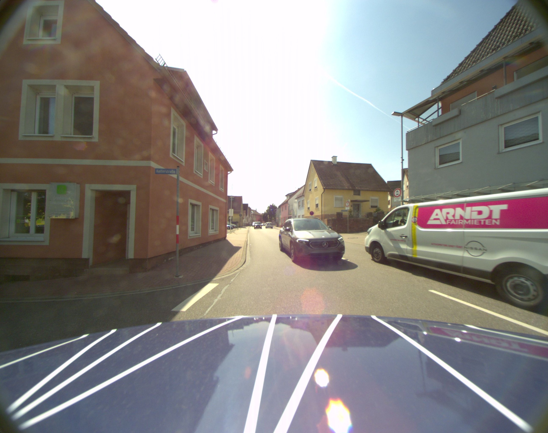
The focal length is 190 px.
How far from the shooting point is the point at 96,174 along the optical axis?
16.1 ft

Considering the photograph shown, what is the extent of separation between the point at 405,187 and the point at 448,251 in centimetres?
4415

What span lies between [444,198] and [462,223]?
25.1 ft

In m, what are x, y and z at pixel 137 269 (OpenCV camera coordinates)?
(-3.76, 1.39, 5.27)

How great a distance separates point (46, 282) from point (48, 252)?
0.74m

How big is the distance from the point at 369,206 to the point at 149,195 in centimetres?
2418

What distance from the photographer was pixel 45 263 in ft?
16.0

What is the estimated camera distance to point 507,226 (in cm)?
327

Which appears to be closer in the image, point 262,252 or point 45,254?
point 45,254

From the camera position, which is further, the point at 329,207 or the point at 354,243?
the point at 329,207

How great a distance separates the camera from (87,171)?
493 cm

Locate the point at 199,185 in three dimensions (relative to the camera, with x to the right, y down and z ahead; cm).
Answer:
(-374, -162, 953)

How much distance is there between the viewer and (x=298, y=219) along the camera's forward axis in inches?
1456

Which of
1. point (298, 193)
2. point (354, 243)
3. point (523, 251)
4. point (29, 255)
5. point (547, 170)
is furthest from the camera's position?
point (298, 193)

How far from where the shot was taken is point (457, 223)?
404 centimetres

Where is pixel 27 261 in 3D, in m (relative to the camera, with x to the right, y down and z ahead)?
(-6.27, 1.09, 4.87)

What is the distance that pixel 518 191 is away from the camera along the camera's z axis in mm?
7971

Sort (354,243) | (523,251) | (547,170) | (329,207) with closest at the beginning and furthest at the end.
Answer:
1. (523,251)
2. (547,170)
3. (354,243)
4. (329,207)

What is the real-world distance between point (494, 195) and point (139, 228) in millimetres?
13938

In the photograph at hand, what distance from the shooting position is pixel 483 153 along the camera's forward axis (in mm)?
8953

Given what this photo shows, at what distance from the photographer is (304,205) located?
33265 mm

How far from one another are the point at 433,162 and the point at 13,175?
1704 cm
